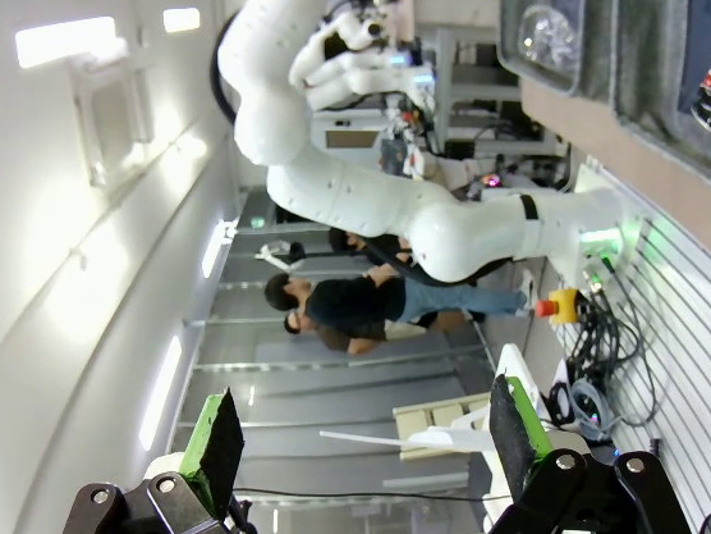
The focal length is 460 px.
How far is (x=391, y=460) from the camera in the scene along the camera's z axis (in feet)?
11.766

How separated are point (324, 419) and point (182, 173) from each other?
2444mm

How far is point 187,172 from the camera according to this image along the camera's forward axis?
3703 mm

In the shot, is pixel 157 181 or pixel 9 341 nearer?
pixel 9 341

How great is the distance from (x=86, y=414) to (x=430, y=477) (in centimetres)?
263.0

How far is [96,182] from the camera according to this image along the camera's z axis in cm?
229.0

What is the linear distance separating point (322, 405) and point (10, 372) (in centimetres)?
293.1

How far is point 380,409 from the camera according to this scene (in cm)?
415.4

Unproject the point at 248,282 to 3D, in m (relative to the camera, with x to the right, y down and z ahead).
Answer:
(-1.058, 0.151, 4.550)

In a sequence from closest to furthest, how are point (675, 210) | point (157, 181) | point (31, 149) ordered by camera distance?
point (675, 210)
point (31, 149)
point (157, 181)

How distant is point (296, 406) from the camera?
4055 millimetres

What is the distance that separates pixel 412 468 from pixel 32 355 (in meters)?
2.910

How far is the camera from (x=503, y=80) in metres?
2.267

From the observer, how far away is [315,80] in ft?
6.964

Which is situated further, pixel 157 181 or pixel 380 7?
pixel 157 181

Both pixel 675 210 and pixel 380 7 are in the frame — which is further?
pixel 380 7

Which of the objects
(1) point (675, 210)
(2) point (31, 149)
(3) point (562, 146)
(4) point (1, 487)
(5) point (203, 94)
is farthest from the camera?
(5) point (203, 94)

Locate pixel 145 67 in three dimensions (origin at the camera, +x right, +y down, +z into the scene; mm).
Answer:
(-1479, -1413, 2859)

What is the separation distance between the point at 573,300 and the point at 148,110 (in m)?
2.984

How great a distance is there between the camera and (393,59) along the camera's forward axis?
2357mm

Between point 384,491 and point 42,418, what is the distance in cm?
257.4

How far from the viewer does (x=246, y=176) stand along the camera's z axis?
519.3cm

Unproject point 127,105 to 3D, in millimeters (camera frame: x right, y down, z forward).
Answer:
(-1460, -1038, 2628)
